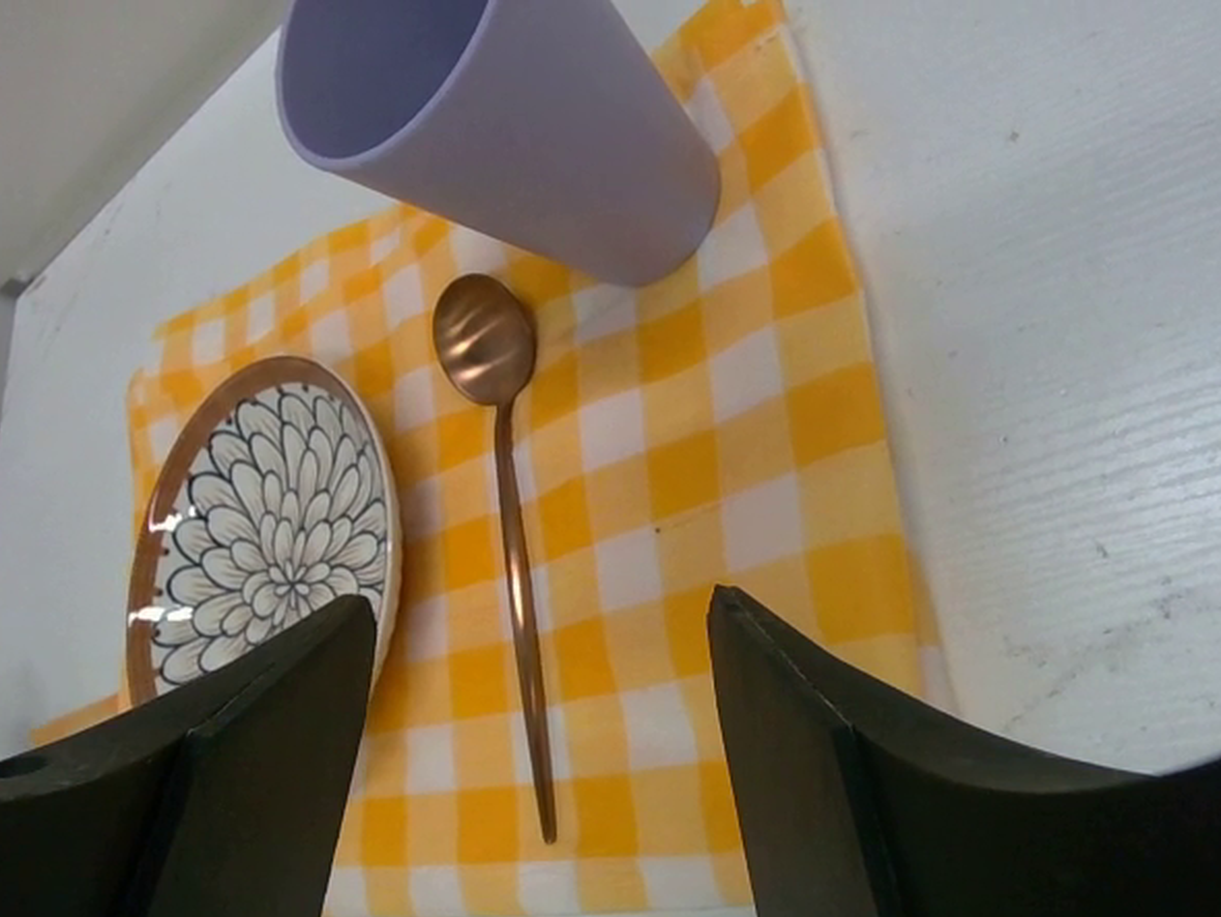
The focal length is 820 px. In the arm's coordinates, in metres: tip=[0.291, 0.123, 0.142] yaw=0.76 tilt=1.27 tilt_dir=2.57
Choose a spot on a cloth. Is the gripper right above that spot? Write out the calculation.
Cloth: at (700, 433)
Spot straight below the gripper: (804, 663)
Gap right in the picture ≈ -0.020 m
Gap up in the picture ≈ 0.072 m
Picture right, in the arm's axes = (cos(yaw), sin(yaw)) = (cos(0.76), sin(0.76)) = (0.725, 0.689)
Picture up, in the arm's axes = (-sin(yaw), cos(yaw)) = (-0.689, 0.725)
Move = gap right × picture right + gap up × picture up = -0.020 × (0.725, 0.689) + 0.072 × (-0.689, 0.725) = (-0.064, 0.038) m
Goal = tip + move = (0.291, 0.123) + (-0.064, 0.038) = (0.227, 0.161) m
Distance to move = √((-0.064)² + 0.038²) = 0.074 m
Lined up (within 0.02 m)? 0.074 ≥ 0.02, so no
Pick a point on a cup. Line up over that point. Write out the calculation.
Cup: at (520, 119)
Spot straight below the gripper: (804, 663)
Gap right in the picture ≈ -0.010 m
Gap up in the picture ≈ 0.121 m
Picture right, in the arm's axes = (cos(yaw), sin(yaw)) = (cos(0.76), sin(0.76)) = (0.725, 0.689)
Picture up, in the arm's axes = (-sin(yaw), cos(yaw)) = (-0.689, 0.725)
Move = gap right × picture right + gap up × picture up = -0.010 × (0.725, 0.689) + 0.121 × (-0.689, 0.725) = (-0.091, 0.081) m
Goal = tip + move = (0.291, 0.123) + (-0.091, 0.081) = (0.200, 0.204) m
Distance to move = √((-0.091)² + 0.081²) = 0.122 m
Lined up to begin with (within 0.02 m)? 0.122 ≥ 0.02, so no
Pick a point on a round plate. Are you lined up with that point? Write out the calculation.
Round plate: at (272, 512)
Spot straight below the gripper: (804, 663)
Gap right in the picture ≈ -0.258 m
Gap up in the picture ≈ 0.095 m
Picture right, in the arm's axes = (cos(yaw), sin(yaw)) = (cos(0.76), sin(0.76)) = (0.725, 0.689)
Picture up, in the arm's axes = (-sin(yaw), cos(yaw)) = (-0.689, 0.725)
Move = gap right × picture right + gap up × picture up = -0.258 × (0.725, 0.689) + 0.095 × (-0.689, 0.725) = (-0.253, -0.109) m
Goal = tip + move = (0.291, 0.123) + (-0.253, -0.109) = (0.038, 0.014) m
Distance to move = √((-0.253)² + (-0.109)²) = 0.275 m
Lined up (within 0.02 m)? 0.275 ≥ 0.02, so no
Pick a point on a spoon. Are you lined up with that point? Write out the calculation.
Spoon: at (485, 332)
Spot straight below the gripper: (804, 663)
Gap right in the picture ≈ -0.100 m
Gap up in the picture ≈ 0.130 m
Picture right, in the arm's axes = (cos(yaw), sin(yaw)) = (cos(0.76), sin(0.76)) = (0.725, 0.689)
Picture up, in the arm's axes = (-sin(yaw), cos(yaw)) = (-0.689, 0.725)
Move = gap right × picture right + gap up × picture up = -0.100 × (0.725, 0.689) + 0.130 × (-0.689, 0.725) = (-0.162, 0.025) m
Goal = tip + move = (0.291, 0.123) + (-0.162, 0.025) = (0.129, 0.148) m
Distance to move = √((-0.162)² + 0.025²) = 0.164 m
Lined up (within 0.02 m)? 0.164 ≥ 0.02, so no
